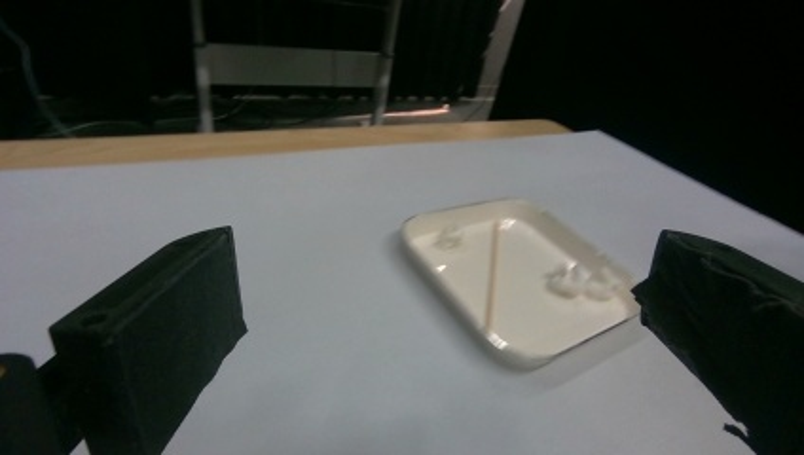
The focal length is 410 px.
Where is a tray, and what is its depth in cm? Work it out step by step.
Position in the image: (537, 291)
Endpoints: (472, 205), (580, 341)
Apparent size = √((580 − 472)² + (341 − 205)²) = 174 px
Physical size ≈ 14.3 cm
Distance = focal length × physical size / apparent size = 410 × 14.3 / 174 = 33.7 cm
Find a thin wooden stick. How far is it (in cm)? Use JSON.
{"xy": [497, 222], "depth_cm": 37.8}
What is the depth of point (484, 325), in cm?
27.1
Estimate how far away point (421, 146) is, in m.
0.497
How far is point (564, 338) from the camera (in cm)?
27.6
